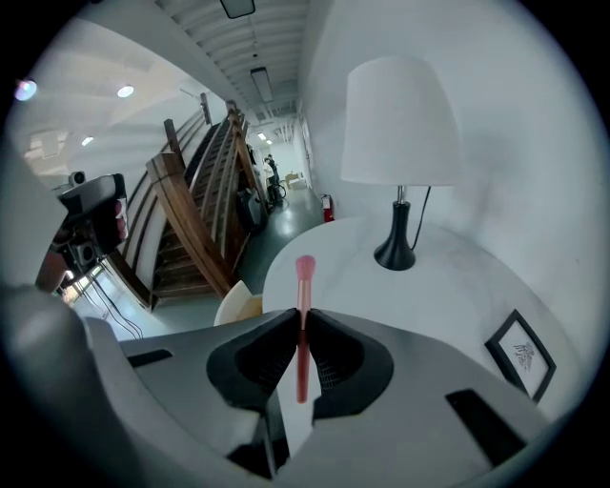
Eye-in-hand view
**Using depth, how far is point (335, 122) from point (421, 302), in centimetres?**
About 144 centimeters

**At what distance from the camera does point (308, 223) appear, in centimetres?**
About 233 centimeters

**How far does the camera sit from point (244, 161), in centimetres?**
About 235 centimeters

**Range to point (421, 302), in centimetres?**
About 20 centimeters

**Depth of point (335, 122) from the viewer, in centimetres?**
About 106 centimeters

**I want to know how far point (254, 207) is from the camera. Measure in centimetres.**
About 223 centimeters

